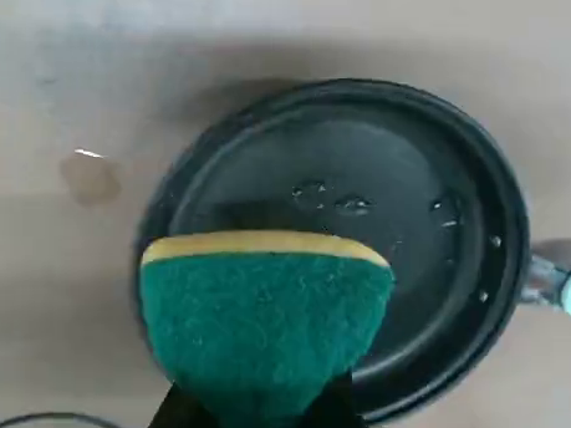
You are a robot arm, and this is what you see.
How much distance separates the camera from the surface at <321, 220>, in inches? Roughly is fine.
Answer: 8 in.
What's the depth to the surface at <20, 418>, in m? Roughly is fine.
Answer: The surface at <20, 418> sits about 0.24 m away.
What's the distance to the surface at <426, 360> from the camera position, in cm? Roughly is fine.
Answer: The surface at <426, 360> sits about 23 cm away.
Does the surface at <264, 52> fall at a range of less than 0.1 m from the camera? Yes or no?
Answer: no
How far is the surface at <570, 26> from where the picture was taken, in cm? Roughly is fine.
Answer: Around 19 cm.
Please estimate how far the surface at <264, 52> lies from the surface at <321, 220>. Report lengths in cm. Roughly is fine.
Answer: Roughly 7 cm.
